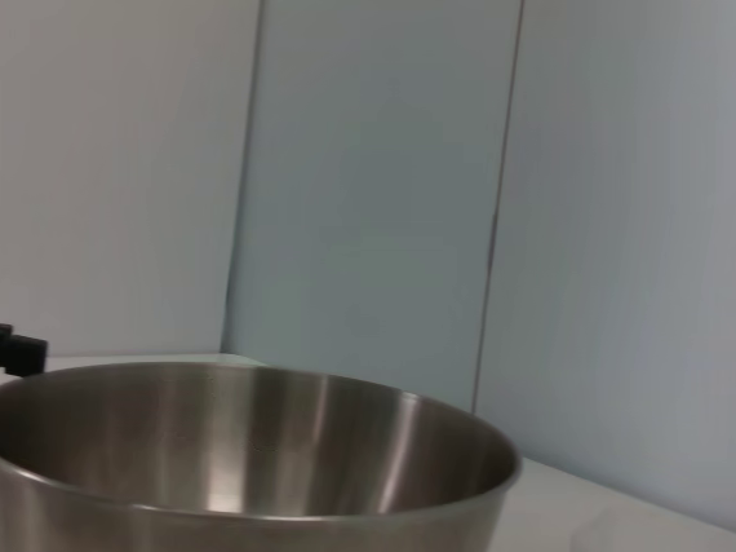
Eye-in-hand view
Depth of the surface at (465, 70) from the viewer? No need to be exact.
748 millimetres
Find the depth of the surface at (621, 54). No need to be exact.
633 millimetres
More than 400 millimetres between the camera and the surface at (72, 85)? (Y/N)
Y
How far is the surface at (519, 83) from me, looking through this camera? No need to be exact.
706 millimetres
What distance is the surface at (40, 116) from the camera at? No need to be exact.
798 millimetres
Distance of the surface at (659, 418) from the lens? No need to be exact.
608 millimetres
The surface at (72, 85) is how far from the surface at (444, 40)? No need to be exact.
384 millimetres
